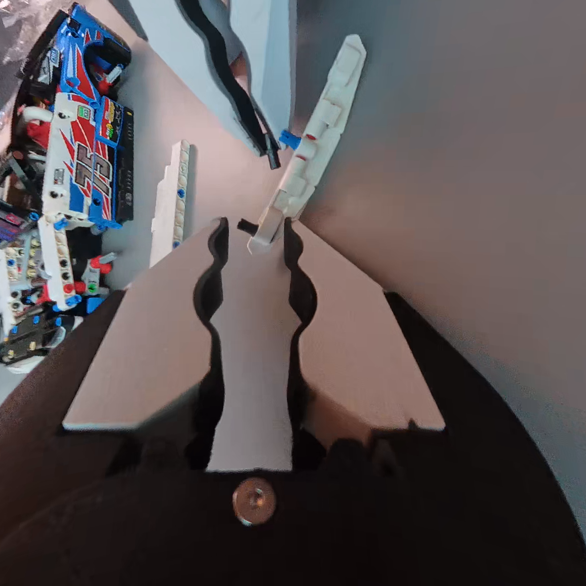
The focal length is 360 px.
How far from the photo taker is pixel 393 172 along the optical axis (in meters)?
0.14

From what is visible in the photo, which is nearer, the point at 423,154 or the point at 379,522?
the point at 379,522

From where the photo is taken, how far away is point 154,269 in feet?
0.33

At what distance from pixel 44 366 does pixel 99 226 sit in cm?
19.9

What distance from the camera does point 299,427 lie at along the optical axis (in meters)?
0.14

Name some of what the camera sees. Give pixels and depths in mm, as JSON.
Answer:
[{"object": "partly built car", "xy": [89, 124], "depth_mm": 230}, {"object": "long white beam assembly", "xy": [315, 148], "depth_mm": 144}]

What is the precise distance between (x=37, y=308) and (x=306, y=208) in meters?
0.18

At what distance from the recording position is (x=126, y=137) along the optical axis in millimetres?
244

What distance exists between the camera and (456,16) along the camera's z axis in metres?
0.13

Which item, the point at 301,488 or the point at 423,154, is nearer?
the point at 301,488

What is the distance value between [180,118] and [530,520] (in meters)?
0.24

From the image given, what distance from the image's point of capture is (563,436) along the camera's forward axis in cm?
10.3

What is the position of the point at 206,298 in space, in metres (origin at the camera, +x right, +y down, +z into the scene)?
(-0.025, 0.001, 0.100)

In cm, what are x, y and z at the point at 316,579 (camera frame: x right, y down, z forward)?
(0.2, 3.4, 4.8)

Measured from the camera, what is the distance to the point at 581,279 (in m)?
0.10

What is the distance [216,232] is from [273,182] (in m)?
0.06

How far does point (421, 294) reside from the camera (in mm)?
125
